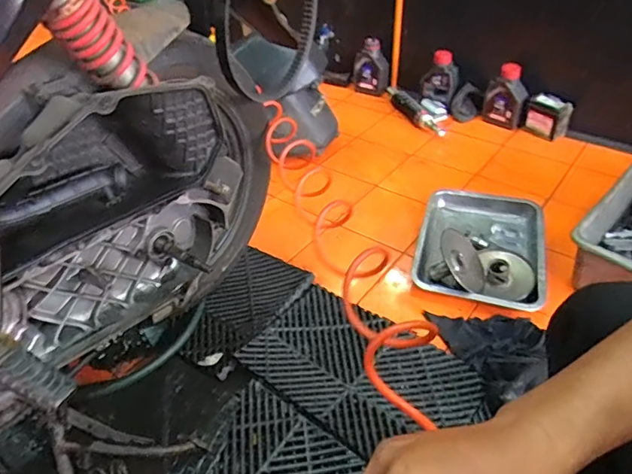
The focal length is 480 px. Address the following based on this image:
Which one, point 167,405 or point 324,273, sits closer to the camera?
point 167,405

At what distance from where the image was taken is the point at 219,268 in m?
0.991

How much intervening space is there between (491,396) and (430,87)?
1.146 m

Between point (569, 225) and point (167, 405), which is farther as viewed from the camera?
point (569, 225)

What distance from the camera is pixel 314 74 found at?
1.318 metres

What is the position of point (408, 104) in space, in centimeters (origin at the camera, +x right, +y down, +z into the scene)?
(31.6, -45.3, 166.2)

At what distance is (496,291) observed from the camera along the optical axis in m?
1.006

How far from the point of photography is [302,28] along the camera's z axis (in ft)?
2.886

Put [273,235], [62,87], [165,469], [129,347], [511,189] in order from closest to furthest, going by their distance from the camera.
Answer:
[62,87]
[165,469]
[129,347]
[273,235]
[511,189]

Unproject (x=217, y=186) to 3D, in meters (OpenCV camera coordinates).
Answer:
(-0.150, -0.077, 0.738)

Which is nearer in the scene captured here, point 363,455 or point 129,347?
point 363,455

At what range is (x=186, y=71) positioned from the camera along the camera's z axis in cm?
76.5

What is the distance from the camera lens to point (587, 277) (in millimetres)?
955

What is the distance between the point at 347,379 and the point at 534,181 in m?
0.883

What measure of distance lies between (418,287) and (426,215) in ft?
0.789

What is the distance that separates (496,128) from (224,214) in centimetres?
110.5

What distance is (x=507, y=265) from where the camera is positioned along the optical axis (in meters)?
1.004

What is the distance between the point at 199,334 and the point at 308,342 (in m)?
0.219

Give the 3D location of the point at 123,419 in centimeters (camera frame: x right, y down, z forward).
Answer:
(-31.0, 29.5, 78.3)

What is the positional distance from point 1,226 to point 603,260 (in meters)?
0.974

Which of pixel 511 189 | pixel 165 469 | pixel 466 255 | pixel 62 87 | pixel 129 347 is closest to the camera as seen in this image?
pixel 62 87

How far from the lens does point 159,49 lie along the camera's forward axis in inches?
26.22

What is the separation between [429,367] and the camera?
878 millimetres
